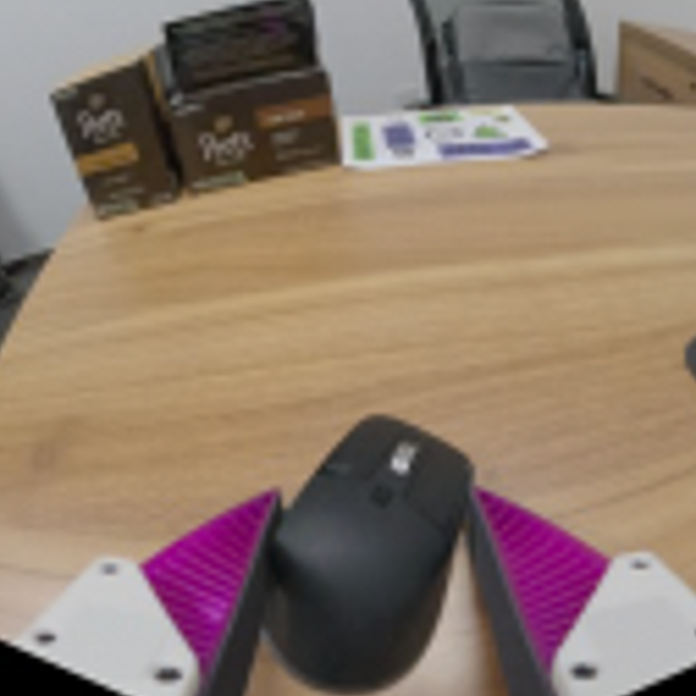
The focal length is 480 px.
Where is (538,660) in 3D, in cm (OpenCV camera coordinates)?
(3.4, 5.9, 7.1)

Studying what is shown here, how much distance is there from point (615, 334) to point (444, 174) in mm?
219

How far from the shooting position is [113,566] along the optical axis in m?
0.096

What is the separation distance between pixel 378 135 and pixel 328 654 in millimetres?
472

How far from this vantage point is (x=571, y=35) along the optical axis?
83.7 cm

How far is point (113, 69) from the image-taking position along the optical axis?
32.7cm

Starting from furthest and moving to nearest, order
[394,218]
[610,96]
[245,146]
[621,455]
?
[610,96] > [245,146] > [394,218] > [621,455]

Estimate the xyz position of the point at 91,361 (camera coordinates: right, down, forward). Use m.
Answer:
(-0.175, 0.012, 0.296)

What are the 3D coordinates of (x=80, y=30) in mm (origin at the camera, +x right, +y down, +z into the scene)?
(-952, -1065, 1190)

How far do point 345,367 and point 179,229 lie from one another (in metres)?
0.224

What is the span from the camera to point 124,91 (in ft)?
1.123

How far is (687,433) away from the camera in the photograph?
20.1 cm

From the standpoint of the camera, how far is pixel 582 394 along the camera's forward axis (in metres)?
0.229

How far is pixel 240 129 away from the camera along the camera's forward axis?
394mm

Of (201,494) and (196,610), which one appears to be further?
(201,494)

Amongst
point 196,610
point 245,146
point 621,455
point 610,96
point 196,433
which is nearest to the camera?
point 196,610

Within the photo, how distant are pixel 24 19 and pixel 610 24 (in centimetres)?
213.3

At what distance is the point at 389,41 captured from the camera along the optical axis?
1.350 m

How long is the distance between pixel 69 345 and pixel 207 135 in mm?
219

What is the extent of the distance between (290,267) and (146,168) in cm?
19.7

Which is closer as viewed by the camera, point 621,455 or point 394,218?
point 621,455

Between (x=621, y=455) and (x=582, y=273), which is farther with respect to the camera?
(x=582, y=273)

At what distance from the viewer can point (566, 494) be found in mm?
195
